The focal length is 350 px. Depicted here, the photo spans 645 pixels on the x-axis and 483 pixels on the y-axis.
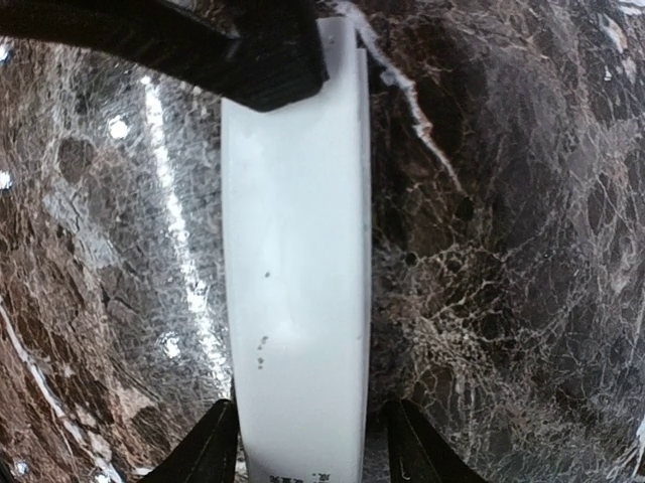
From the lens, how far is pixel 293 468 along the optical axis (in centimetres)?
6.9

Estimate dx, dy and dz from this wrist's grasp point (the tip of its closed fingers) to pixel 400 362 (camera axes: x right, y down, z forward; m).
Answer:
(0.025, -0.017, 0.000)

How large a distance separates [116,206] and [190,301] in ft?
0.123

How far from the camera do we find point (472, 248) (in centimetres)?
9.0

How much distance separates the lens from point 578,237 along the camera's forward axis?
87 millimetres

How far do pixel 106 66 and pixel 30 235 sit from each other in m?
0.066

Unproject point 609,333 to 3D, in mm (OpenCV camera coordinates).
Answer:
(106, 33, 89)

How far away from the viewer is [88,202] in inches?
3.72

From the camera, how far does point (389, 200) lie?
0.090 metres

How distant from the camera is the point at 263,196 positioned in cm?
6.5

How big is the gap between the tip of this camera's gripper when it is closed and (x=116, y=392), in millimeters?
70

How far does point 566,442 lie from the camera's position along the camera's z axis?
94 mm

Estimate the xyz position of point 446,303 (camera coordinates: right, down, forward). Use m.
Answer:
(0.038, 0.017, 0.091)

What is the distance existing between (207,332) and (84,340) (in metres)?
0.049

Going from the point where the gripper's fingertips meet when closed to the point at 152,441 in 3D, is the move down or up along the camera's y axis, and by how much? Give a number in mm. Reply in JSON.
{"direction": "down", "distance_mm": 20}

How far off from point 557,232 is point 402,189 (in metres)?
0.052

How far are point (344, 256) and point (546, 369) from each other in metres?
0.087

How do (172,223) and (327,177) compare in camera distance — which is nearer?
(327,177)

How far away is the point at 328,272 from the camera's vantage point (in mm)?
65

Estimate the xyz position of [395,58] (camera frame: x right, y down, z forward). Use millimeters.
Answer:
(23, -52, 86)

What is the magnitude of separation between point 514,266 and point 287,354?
0.229 feet

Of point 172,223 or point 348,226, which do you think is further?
point 172,223

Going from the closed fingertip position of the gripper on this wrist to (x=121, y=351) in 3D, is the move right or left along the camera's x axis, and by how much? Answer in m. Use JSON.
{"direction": "left", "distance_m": 0.064}

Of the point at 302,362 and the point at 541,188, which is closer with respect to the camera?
the point at 302,362

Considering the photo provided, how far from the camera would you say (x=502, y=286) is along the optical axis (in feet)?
0.296
